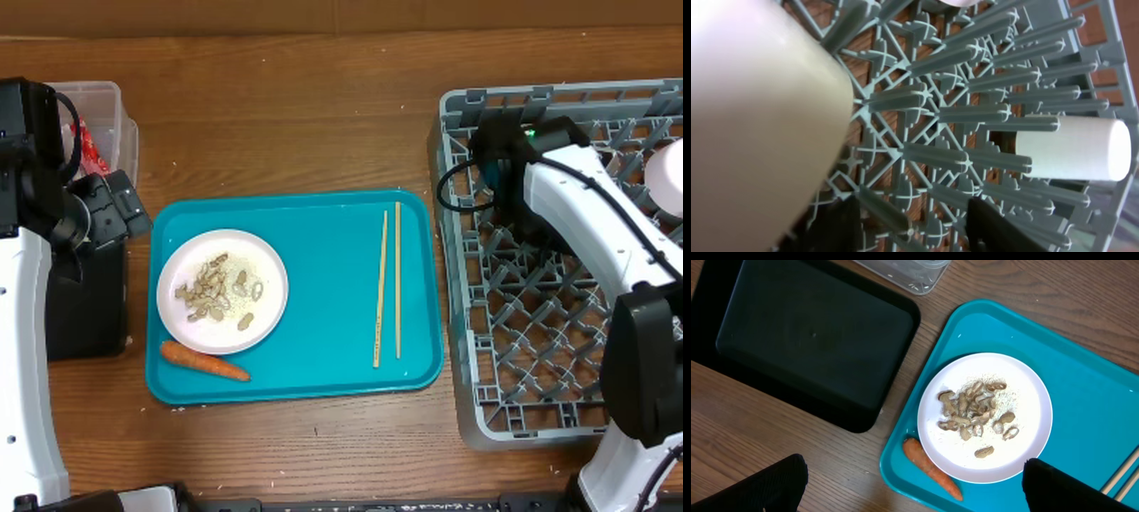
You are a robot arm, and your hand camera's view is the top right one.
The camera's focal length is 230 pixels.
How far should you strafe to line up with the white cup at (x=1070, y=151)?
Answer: My estimate is 0.152 m to the right.
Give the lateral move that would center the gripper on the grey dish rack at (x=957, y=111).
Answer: It comes to 0.039 m to the right.
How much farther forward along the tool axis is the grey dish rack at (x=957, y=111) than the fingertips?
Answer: About 0.120 m.
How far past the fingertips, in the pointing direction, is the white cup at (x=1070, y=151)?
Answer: The white cup at (x=1070, y=151) is 0.118 m ahead.
